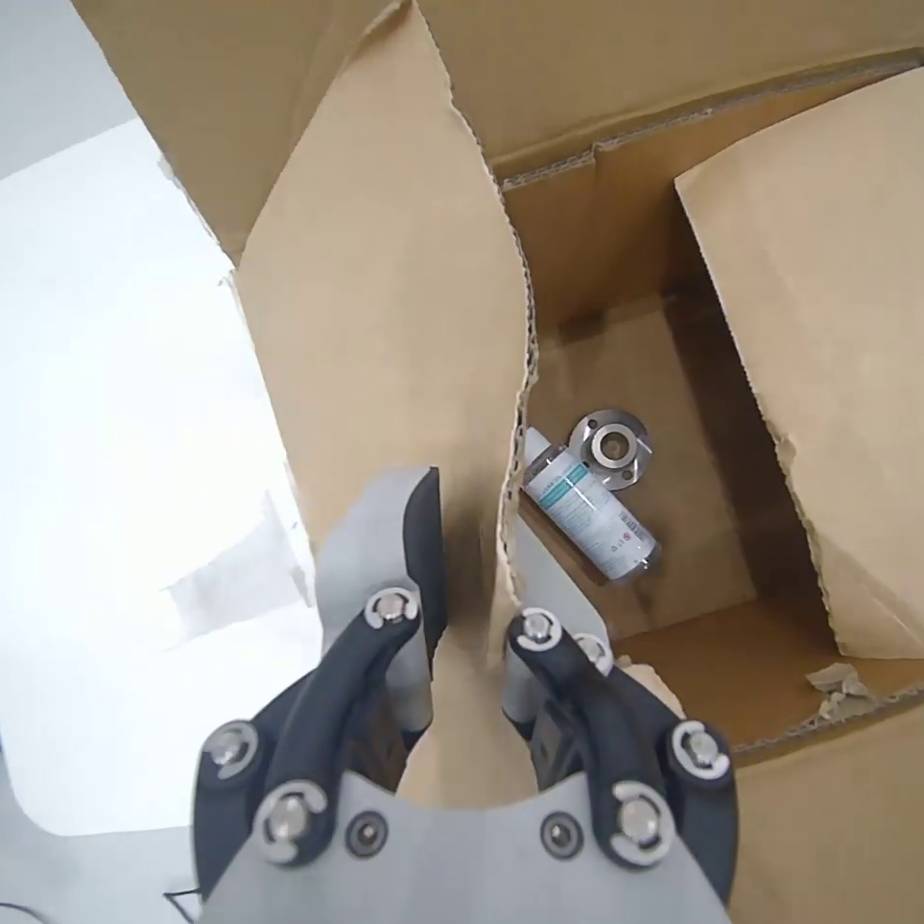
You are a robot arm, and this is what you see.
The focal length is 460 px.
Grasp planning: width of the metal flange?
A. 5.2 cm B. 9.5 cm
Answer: A
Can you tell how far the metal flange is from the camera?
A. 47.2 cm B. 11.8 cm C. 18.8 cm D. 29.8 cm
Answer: D
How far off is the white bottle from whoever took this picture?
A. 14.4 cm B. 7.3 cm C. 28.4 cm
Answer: C
